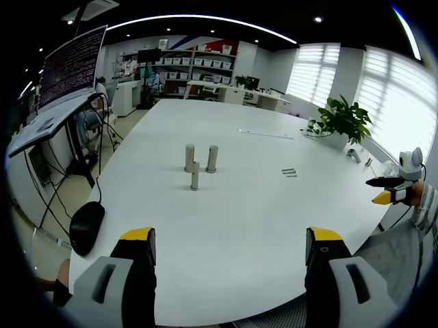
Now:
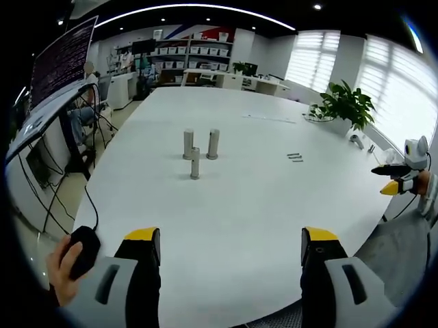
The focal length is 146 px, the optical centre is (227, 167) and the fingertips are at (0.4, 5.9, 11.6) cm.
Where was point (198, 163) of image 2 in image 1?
[197, 175]
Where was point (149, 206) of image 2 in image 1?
[150, 212]
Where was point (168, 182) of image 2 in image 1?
[169, 192]
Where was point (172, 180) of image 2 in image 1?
[172, 190]
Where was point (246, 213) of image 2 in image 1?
[241, 223]
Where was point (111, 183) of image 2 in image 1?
[116, 190]
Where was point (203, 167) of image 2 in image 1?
[202, 179]
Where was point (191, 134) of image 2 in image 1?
[193, 149]
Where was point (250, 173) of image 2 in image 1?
[247, 186]
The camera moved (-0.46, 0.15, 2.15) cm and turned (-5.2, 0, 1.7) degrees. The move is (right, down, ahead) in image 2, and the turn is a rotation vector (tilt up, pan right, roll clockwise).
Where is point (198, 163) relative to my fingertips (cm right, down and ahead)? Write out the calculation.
In image 1: (197, 175)
Lens distortion: small
Without the rotation = (197, 175) rotated by (5.2, 0, -1.7) degrees = (197, 163)
Parallax in x = 197 - 198 = -1 px, too small to triangulate
Depth by eye ≈ 24.6 cm
Right of the camera ≈ -5.1 cm
Down from the camera ≈ -0.7 cm
From the fingertips = (right, down, depth) - fingertips = (-5.1, -0.7, 24.6) - (0.4, 5.9, 11.6) = (-5.5, -6.6, 13.0) cm
Would the fingertips close on that exact spot? no
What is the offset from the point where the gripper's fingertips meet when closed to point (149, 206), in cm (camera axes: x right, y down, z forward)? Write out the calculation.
In image 1: (150, 212)
Lens distortion: too large to triangulate
Depth by eye ≈ 20.0 cm
Right of the camera ≈ -12.4 cm
Down from the camera ≈ 6.1 cm
From the fingertips = (right, down, depth) - fingertips = (-12.4, 6.1, 20.0) - (0.4, 5.9, 11.6) = (-12.8, 0.2, 8.4) cm
Would the fingertips close on that exact spot? no
